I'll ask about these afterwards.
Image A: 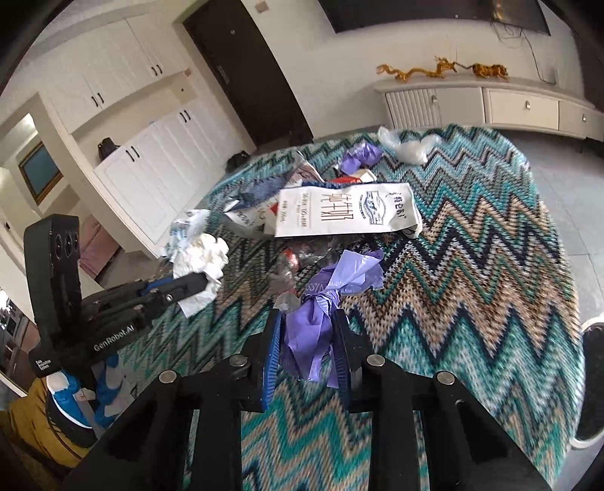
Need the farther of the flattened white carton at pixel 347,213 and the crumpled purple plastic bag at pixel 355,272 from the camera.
flattened white carton

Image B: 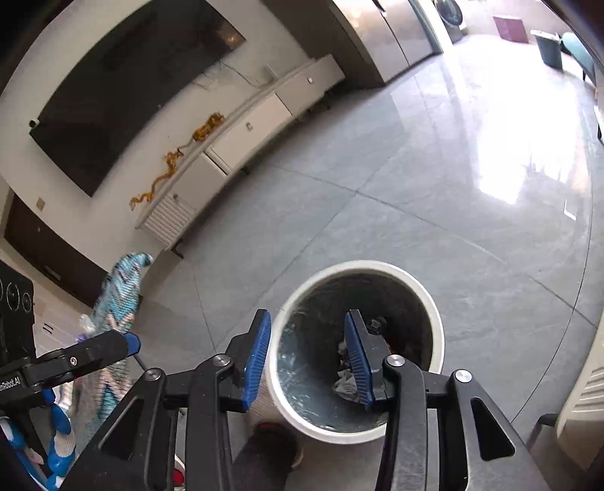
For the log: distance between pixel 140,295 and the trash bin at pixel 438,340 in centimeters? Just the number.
210.2

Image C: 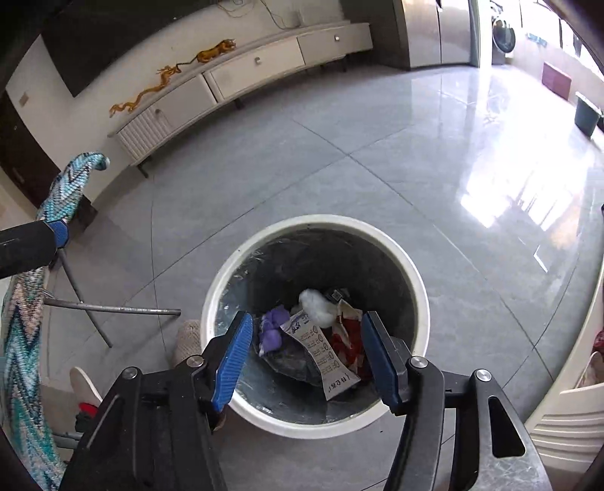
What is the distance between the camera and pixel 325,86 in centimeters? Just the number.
111.9

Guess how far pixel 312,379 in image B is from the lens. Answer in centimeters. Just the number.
35.0

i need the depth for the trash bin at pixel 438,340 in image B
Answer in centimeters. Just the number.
21.3

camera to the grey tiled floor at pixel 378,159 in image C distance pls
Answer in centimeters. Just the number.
67.8

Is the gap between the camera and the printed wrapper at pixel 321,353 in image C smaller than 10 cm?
No.

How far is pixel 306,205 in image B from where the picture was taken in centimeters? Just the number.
94.2

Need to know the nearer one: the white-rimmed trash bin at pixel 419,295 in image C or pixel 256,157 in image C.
white-rimmed trash bin at pixel 419,295 in image C

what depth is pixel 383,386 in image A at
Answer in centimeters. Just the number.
6.5

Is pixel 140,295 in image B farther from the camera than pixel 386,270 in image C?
Yes.

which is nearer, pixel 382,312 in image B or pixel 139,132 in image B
pixel 382,312 in image B

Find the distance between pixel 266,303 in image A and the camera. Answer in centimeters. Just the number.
22.8

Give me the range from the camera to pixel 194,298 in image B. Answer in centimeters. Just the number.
104.3

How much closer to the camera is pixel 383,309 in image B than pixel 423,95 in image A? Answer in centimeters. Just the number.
54.3

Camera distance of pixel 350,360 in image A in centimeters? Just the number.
8.1

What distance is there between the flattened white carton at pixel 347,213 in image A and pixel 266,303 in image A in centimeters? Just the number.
11.7

